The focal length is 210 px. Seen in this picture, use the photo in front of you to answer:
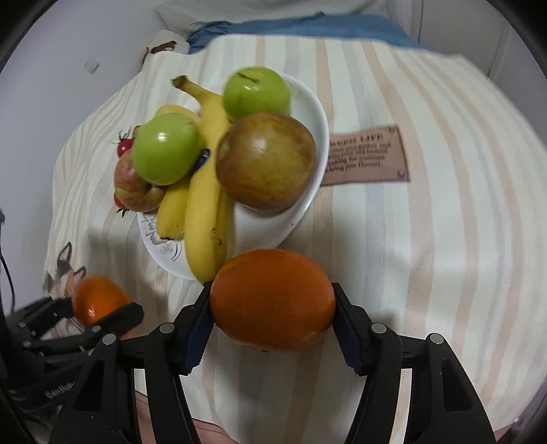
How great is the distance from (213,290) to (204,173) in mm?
84

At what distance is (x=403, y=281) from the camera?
10.1 centimetres

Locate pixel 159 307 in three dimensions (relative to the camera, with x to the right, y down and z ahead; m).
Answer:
(-0.106, 0.072, 0.168)

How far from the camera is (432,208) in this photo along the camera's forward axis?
0.100m

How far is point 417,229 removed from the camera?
102 millimetres

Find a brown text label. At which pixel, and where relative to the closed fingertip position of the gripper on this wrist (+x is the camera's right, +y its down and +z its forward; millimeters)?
(366, 155), offset (61, -86, -5)

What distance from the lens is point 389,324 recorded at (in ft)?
0.325

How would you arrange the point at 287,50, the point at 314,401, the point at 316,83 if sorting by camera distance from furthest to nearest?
the point at 287,50
the point at 316,83
the point at 314,401

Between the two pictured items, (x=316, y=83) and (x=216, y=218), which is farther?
(x=316, y=83)

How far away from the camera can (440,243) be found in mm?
94

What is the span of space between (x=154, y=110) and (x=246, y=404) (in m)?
0.324

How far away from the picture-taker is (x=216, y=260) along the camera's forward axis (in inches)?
4.88

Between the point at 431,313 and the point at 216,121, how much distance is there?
203 mm

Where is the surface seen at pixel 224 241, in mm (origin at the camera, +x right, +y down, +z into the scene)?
(-30, 7, 131)

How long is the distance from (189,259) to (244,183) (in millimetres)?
60

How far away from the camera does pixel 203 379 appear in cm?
13.1

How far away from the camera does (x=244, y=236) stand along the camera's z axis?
14.4cm

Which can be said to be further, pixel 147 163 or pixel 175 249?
pixel 175 249
